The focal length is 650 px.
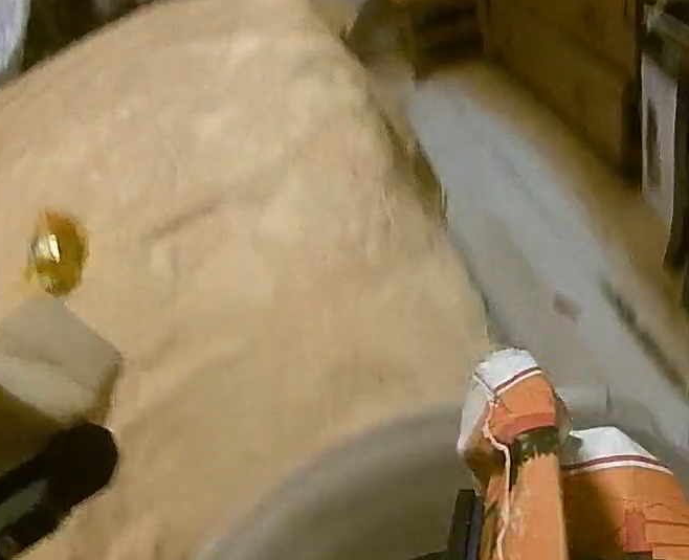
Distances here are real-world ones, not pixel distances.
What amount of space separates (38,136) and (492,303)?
32.65 inches

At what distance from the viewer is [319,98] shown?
0.642 meters

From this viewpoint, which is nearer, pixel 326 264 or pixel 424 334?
pixel 424 334

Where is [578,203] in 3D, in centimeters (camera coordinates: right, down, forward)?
(47.2, -16.2, 124.4)

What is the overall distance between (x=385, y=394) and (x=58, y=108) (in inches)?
37.51

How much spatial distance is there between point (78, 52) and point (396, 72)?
1014 mm

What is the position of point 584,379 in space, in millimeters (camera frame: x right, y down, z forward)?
(364, 151, 920)

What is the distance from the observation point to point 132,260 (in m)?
0.506

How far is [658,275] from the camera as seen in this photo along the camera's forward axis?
102.9cm

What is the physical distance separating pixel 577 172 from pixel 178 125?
93.0 centimetres

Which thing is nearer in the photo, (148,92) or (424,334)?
(424,334)

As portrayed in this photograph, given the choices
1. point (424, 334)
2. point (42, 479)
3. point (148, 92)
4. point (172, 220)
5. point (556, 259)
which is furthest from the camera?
point (556, 259)

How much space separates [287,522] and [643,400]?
29.63 inches

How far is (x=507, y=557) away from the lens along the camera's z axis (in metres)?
0.085

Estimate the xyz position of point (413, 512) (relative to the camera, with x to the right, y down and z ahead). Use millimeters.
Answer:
(29, 107, 283)

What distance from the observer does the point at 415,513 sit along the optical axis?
0.930 feet

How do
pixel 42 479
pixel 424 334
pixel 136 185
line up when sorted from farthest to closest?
pixel 136 185
pixel 424 334
pixel 42 479

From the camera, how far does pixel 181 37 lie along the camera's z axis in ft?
3.487

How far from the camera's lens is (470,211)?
132.4 centimetres

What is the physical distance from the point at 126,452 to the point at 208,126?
421 millimetres

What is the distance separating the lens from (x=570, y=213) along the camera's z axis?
1.226 metres

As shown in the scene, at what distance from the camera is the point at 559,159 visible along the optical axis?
138.2 cm
